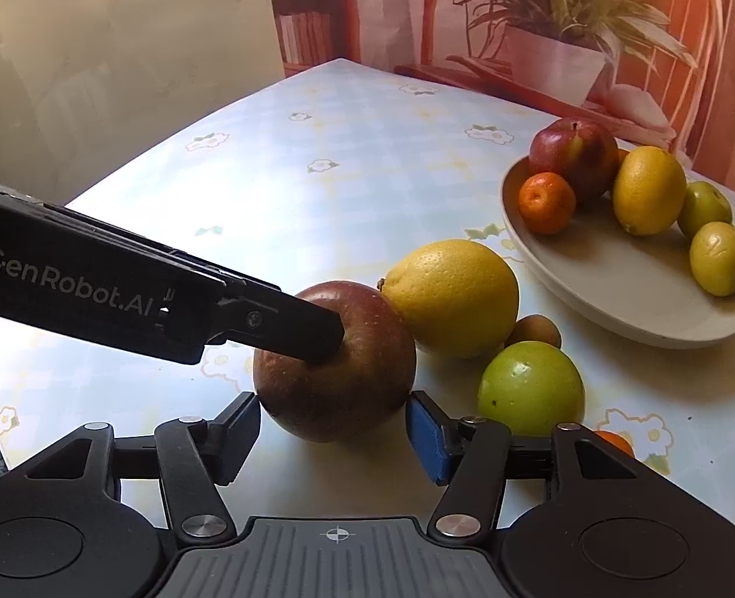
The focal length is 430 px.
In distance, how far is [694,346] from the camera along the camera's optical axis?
0.179 meters

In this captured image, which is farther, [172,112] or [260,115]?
[172,112]

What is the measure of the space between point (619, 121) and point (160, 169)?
1.798 feet

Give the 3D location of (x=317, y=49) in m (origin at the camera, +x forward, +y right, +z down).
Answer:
(0.677, -0.083, -0.445)

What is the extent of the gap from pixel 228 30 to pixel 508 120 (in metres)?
0.763

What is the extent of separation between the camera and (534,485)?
14.7 cm

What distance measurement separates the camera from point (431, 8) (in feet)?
1.716

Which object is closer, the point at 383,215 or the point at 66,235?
the point at 66,235

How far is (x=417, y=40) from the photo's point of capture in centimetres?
57.8

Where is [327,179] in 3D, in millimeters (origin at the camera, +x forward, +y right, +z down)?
(332, -31, -95)

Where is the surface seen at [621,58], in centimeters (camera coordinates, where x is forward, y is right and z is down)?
(40.3, 32.0, -29.2)

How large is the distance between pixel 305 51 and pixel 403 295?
69.7 cm

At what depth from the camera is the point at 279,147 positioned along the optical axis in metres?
0.378

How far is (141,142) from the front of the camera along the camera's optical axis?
36.69 inches

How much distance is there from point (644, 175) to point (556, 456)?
23.8 centimetres

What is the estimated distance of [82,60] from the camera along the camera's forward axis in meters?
0.724

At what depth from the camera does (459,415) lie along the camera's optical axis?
19.0 centimetres

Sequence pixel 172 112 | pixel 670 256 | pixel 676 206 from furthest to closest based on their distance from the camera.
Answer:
pixel 172 112 > pixel 670 256 > pixel 676 206

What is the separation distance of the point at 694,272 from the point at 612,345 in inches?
3.65

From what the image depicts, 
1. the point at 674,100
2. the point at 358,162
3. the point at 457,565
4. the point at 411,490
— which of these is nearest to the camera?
the point at 457,565

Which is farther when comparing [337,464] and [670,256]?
[670,256]

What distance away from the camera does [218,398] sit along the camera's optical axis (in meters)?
0.202

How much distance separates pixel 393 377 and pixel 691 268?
0.234 m
